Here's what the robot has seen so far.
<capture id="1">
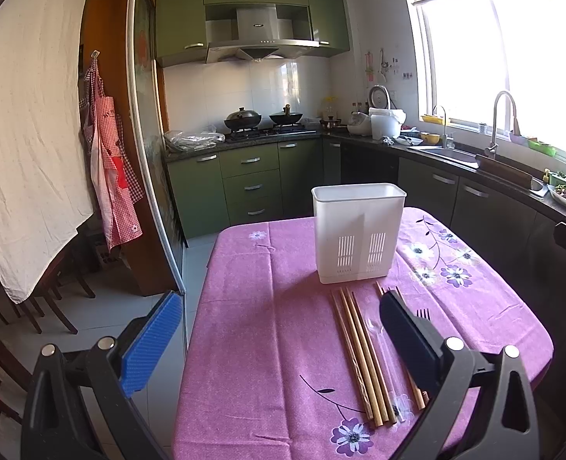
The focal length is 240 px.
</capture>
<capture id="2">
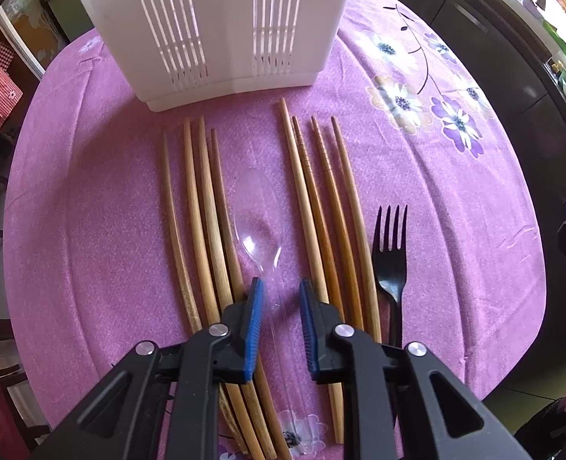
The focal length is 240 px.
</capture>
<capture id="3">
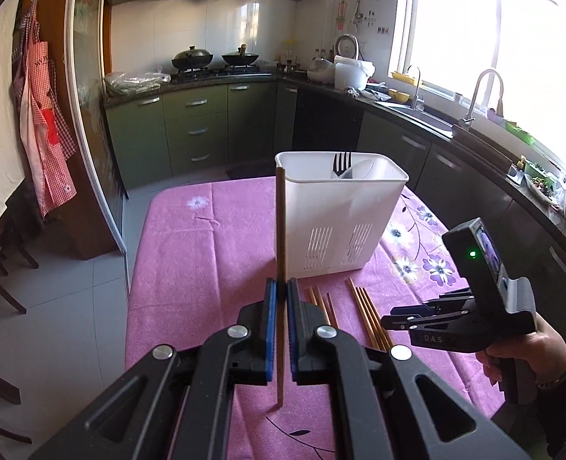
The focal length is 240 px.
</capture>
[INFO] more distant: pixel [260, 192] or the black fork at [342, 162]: Pixel [260, 192].
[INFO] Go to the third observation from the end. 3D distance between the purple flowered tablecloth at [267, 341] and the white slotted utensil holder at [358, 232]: 20.9 centimeters.
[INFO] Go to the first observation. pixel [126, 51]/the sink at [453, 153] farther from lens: The sink at [453, 153].
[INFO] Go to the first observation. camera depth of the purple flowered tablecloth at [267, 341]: 30.9 centimeters.
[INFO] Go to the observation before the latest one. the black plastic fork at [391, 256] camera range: 13.8 centimeters.
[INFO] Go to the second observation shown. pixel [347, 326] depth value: 7.9 centimeters.
